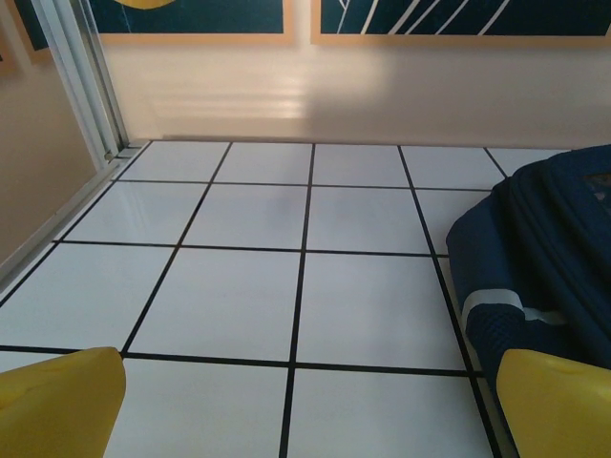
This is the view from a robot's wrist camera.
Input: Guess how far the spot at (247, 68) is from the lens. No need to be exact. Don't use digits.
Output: Seventeen inches
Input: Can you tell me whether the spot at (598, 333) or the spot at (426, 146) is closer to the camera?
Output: The spot at (598, 333)
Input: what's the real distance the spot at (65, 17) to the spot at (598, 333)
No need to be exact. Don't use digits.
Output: Twenty-one inches
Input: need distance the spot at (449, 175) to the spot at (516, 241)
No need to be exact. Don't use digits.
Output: Six inches
